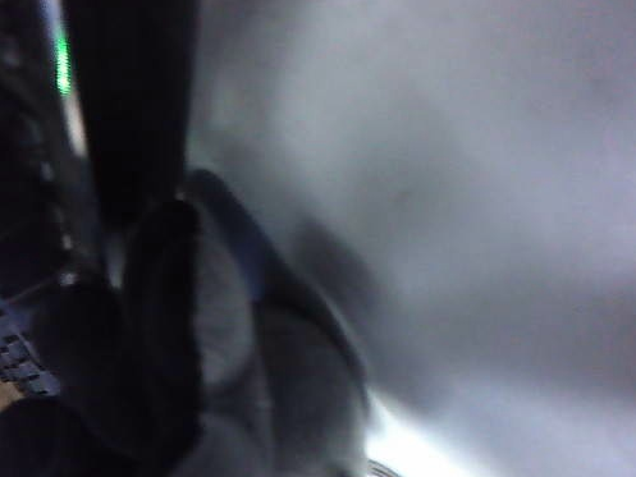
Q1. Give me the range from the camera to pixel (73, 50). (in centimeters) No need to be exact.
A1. About 7 centimeters

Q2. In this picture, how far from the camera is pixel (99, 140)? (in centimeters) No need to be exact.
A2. About 9 centimeters

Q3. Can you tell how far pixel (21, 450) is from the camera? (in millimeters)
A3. About 117 millimeters

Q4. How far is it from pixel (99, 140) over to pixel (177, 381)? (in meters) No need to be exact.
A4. About 0.04 meters

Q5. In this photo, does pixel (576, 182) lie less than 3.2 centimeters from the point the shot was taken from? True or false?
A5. False

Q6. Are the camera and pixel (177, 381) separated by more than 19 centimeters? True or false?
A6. False

